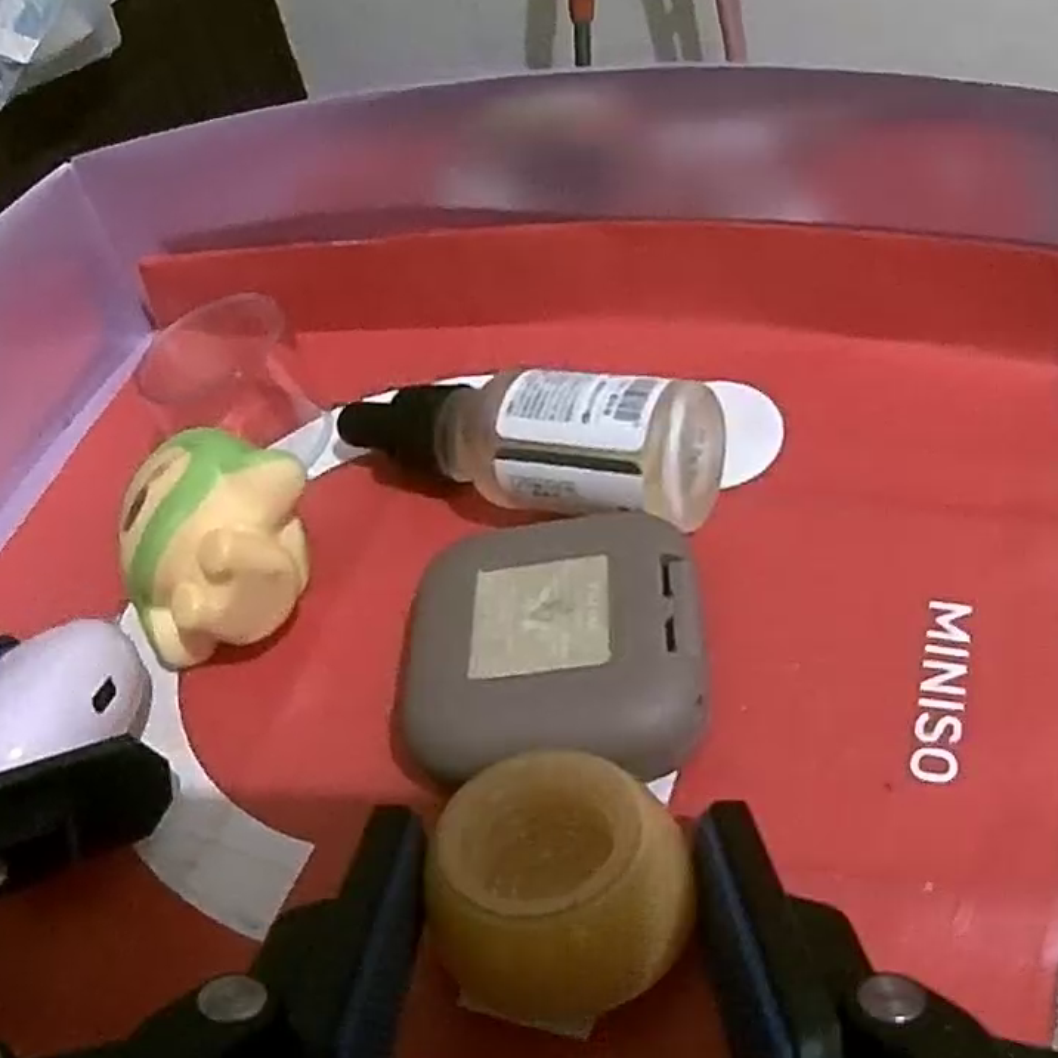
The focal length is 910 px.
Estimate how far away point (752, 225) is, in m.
0.18
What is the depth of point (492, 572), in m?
0.15
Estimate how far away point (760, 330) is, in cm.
19.6
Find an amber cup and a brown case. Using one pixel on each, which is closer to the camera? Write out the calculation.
Amber cup: pixel (562, 884), depth ≈ 10.3 cm
Brown case: pixel (554, 662), depth ≈ 13.8 cm
Compare the depths: 10.3 < 13.8
Closer: amber cup
